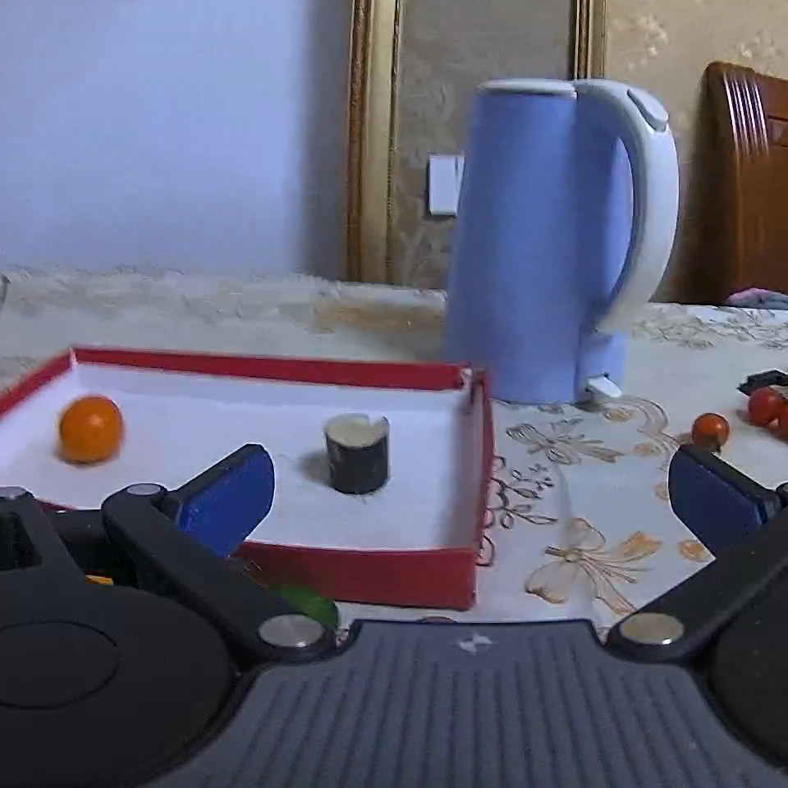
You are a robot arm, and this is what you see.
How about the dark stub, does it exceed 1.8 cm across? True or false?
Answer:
True.
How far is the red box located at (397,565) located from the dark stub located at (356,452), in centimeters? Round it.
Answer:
About 9 cm.
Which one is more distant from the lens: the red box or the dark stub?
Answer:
The dark stub.
